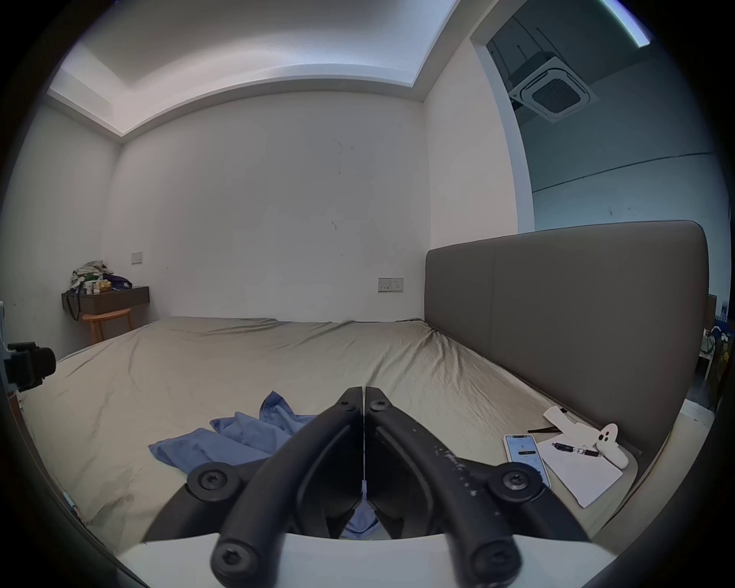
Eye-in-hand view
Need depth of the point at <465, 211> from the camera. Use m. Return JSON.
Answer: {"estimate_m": 1.04}
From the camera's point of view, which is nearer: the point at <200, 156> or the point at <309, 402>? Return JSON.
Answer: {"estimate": "point at <309, 402>"}
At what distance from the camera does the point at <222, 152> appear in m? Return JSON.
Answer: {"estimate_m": 1.20}
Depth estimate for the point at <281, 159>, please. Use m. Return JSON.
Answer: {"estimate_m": 1.29}
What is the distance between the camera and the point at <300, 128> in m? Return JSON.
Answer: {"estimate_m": 1.28}
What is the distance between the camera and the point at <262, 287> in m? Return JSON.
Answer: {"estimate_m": 1.37}
